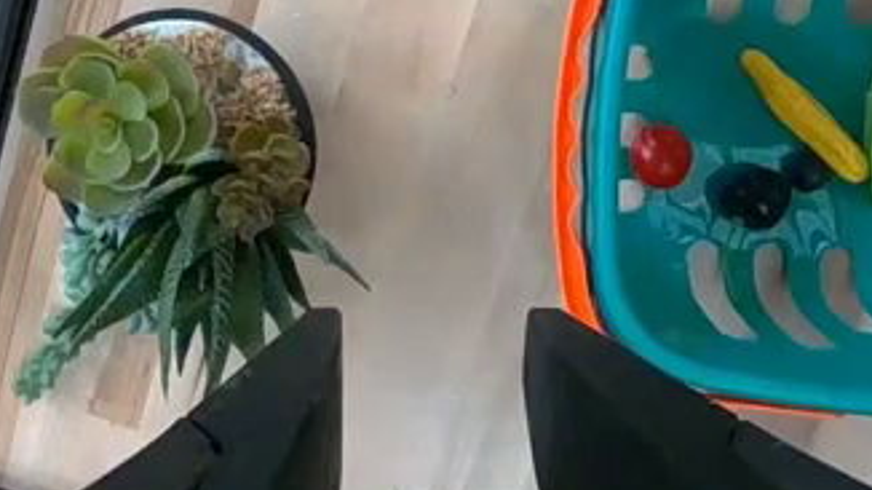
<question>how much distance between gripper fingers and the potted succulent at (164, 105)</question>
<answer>approximately 214 mm</answer>
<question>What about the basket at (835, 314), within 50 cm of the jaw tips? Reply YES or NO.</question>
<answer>YES</answer>
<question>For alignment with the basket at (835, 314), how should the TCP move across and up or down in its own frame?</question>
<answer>171 mm right; 100 mm down</answer>
